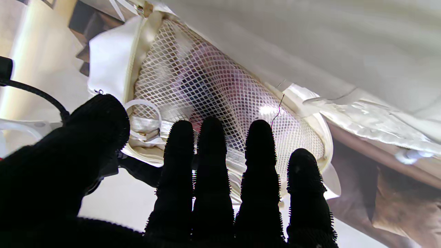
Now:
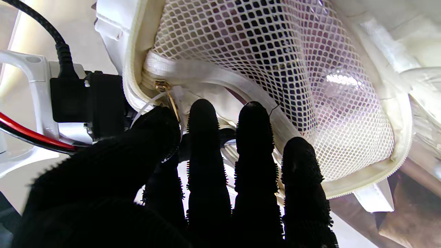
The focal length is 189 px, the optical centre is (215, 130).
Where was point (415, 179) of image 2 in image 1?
[393, 168]
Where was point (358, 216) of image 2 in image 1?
[350, 212]
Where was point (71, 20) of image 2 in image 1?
[57, 70]
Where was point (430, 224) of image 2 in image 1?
[418, 208]
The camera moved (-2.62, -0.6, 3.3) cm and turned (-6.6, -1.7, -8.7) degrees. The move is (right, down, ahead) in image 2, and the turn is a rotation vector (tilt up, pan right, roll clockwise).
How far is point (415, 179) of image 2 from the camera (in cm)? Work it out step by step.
Match in image 1: (393, 168)
Lens distortion: too large to triangulate
Estimated depth: about 45.0 cm
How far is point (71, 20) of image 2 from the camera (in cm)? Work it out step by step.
Match in image 1: (57, 70)
Lens distortion: small
With the camera's turn undone = (57, 70) rotated by (6.6, 1.7, 8.7) degrees = (71, 23)
Disparity in y = 23 - 20 = 3 px, too small to triangulate
Estimated depth: about 67.6 cm
